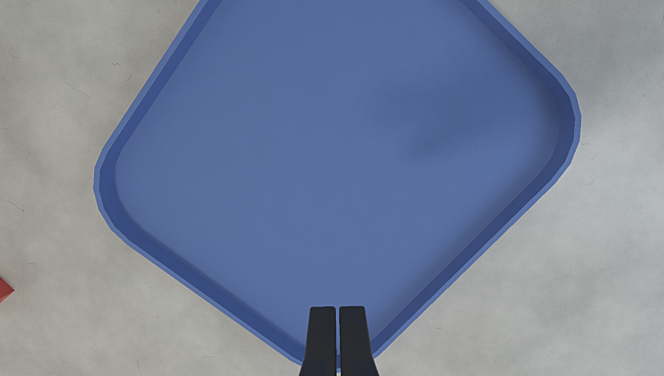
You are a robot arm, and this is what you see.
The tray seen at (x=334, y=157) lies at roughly 251 mm from the camera.
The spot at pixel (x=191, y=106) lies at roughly 244 mm from the camera.
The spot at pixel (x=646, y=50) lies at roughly 231 mm from the camera.
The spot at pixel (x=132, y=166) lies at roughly 256 mm from the camera.
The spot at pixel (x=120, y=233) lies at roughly 252 mm from the camera.
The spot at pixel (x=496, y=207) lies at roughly 257 mm from the camera.
